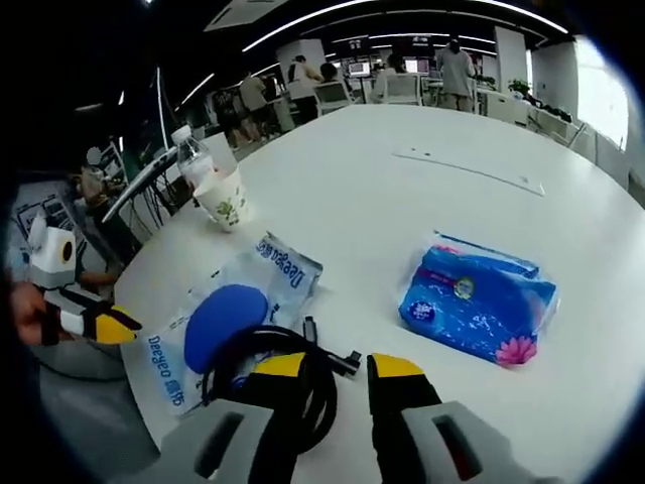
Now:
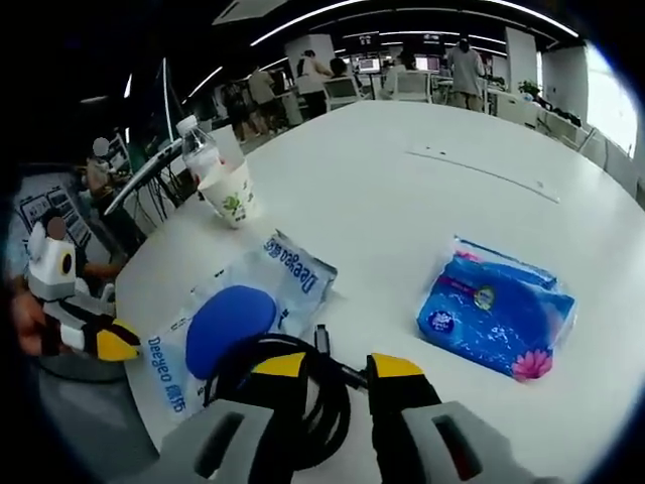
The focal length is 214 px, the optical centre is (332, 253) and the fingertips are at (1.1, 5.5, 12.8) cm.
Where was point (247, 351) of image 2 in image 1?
[241, 344]
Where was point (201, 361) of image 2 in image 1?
[198, 355]
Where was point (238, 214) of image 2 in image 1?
[231, 218]
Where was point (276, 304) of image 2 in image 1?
[268, 299]
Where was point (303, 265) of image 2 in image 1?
[292, 263]
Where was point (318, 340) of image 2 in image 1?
[307, 330]
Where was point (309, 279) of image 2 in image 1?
[298, 275]
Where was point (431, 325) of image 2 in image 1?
[412, 314]
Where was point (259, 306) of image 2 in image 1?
[252, 302]
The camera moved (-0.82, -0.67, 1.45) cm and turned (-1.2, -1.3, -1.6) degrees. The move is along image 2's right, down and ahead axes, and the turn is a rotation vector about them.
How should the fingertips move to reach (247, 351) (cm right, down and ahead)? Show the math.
In image 1: (241, 344)
Lens distortion: too large to triangulate
Depth by eye ≈ 14.1 cm
Right of the camera ≈ -6.4 cm
Down from the camera ≈ 7.4 cm
From the fingertips = (right, down, depth) - fingertips = (-6.4, 7.4, 14.1) - (1.1, 5.5, 12.8) = (-7.5, 1.9, 1.3) cm
Between the fingers? no
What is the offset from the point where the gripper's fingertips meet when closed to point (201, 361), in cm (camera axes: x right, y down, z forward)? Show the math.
In image 1: (198, 355)
Lens distortion: too large to triangulate
Depth by eye ≈ 14.9 cm
Right of the camera ≈ -11.9 cm
Down from the camera ≈ 9.8 cm
From the fingertips = (right, down, depth) - fingertips = (-11.9, 9.8, 14.9) - (1.1, 5.5, 12.8) = (-13.0, 4.3, 2.1) cm
Between the fingers? no
